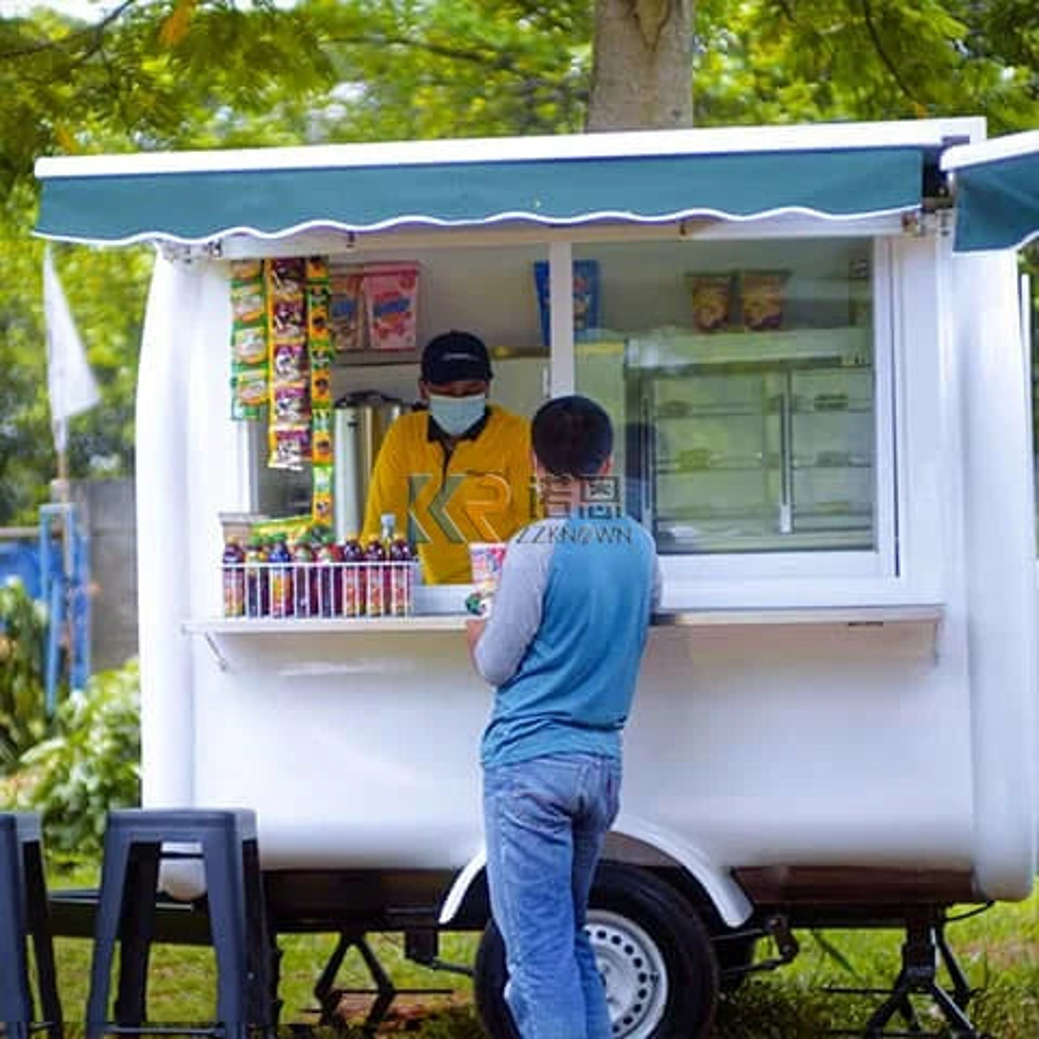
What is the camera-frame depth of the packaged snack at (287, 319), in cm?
1085.4
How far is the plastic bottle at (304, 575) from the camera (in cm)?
1054.7
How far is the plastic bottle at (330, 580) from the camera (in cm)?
1054.7
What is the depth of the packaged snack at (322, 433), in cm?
1092.0
